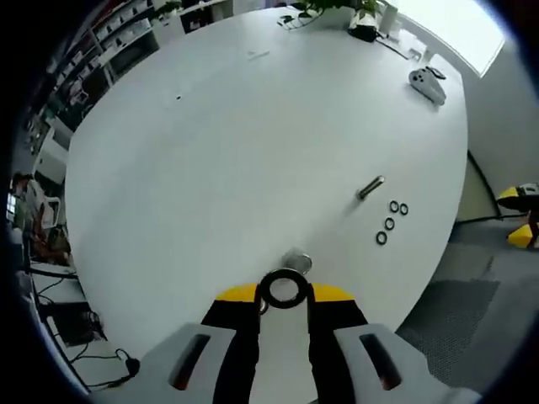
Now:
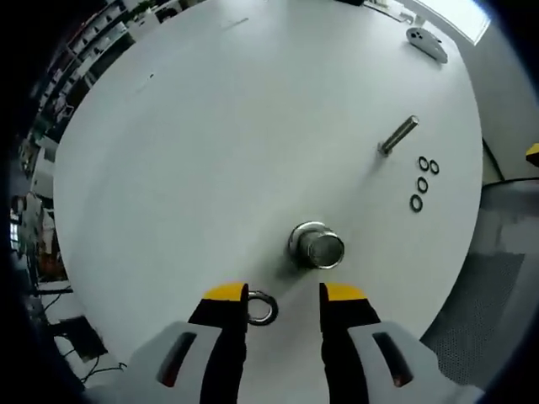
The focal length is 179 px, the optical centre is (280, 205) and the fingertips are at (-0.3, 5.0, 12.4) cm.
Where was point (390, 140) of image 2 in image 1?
[366, 188]
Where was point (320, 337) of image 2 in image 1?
[307, 338]
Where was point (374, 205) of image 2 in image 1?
[345, 238]
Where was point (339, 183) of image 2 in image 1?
[321, 219]
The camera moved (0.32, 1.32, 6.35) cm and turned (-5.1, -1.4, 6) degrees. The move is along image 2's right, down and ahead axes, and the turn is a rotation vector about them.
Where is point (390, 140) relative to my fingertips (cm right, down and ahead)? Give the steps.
In image 1: (366, 188)
Lens distortion: too large to triangulate
Estimated depth ≈ 13.8 cm
Right of the camera ≈ 10.4 cm
Down from the camera ≈ -6.2 cm
Offset = (right, down, depth) − fingertips = (10.4, -6.2, 13.8) − (-0.3, 5.0, 12.4) = (10.7, -11.2, 1.4) cm
Between the fingers? no
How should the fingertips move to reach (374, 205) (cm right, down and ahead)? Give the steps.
In image 1: (345, 238)
Lens distortion: too large to triangulate
Estimated depth ≈ 15.1 cm
Right of the camera ≈ 8.8 cm
Down from the camera ≈ 0.1 cm
Offset = (right, down, depth) − fingertips = (8.8, 0.1, 15.1) − (-0.3, 5.0, 12.4) = (9.1, -4.9, 2.7) cm
Between the fingers? no
